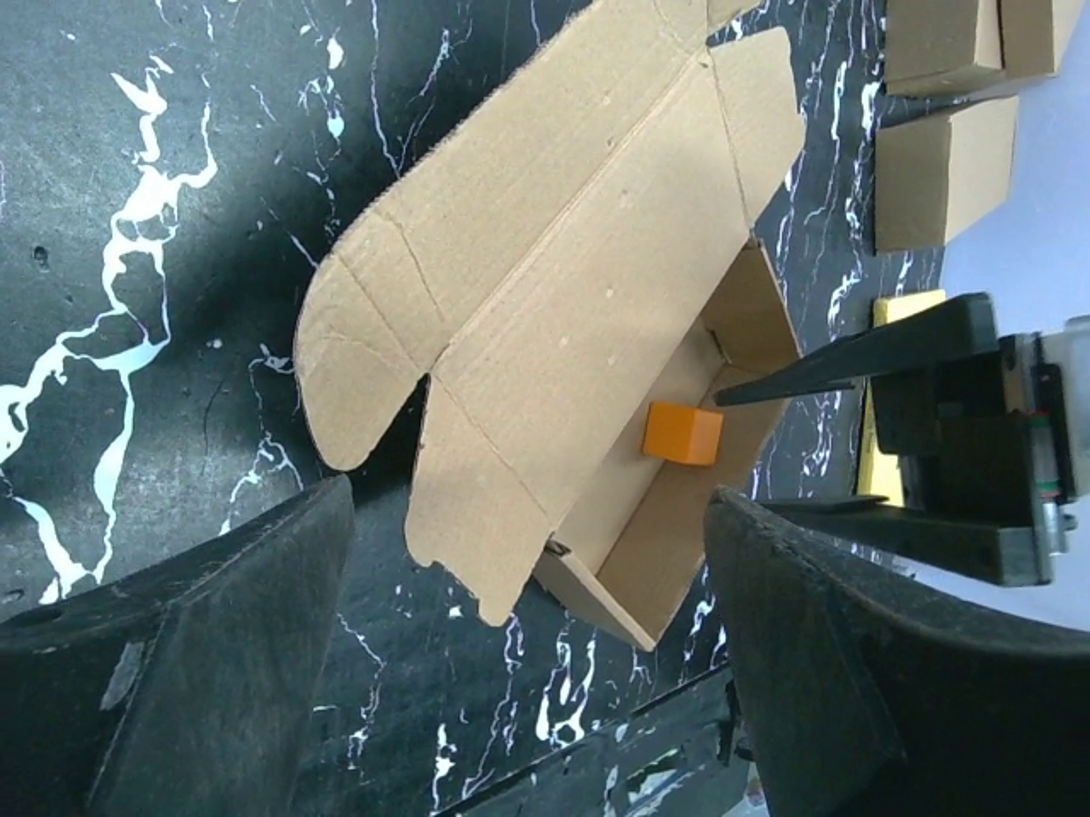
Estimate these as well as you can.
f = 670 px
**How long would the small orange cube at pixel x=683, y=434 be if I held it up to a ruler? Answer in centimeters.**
About 4.0 centimeters, I think.

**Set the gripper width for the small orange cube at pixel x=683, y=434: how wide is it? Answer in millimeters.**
I'd say 28 millimeters.

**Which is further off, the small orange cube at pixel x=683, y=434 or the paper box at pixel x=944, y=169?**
the paper box

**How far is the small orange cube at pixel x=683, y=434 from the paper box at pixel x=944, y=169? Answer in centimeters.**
My estimate is 32.5 centimeters.

